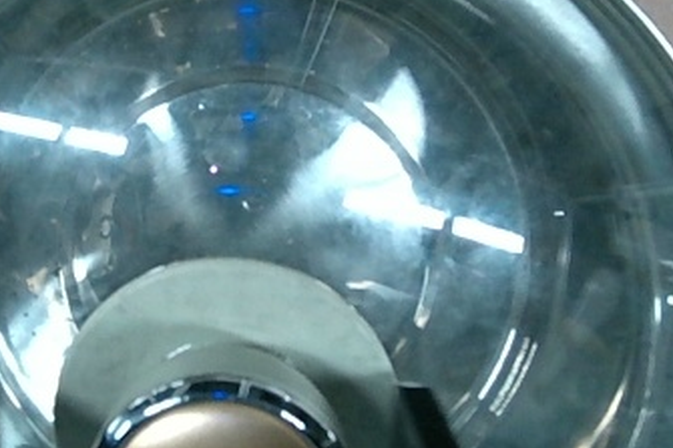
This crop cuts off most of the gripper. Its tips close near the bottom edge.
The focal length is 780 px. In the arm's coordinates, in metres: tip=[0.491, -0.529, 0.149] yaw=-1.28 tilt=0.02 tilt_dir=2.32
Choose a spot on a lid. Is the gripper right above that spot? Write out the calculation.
Lid: at (300, 53)
Going straight down, the gripper lands at: (196, 435)
Gap right in the image ≈ 0.024 m
Gap up in the image ≈ 0.080 m
Image right, in the arm's axes = (cos(yaw), sin(yaw)) = (cos(-1.28), sin(-1.28)) = (0.287, -0.958)
Image up, in the arm's axes = (-sin(yaw), cos(yaw)) = (0.958, 0.287)
Move = gap right × image right + gap up × image up = 0.024 × (0.287, -0.958) + 0.080 × (0.958, 0.287) = (0.084, 0.000) m
New position = tip + move = (0.491, -0.529) + (0.084, 0.000) = (0.575, -0.529) m
Length of the move = √(0.084² + 0.000²) = 0.084 m
Lined up (within 0.02 m)? 0.084 ≥ 0.02, so no
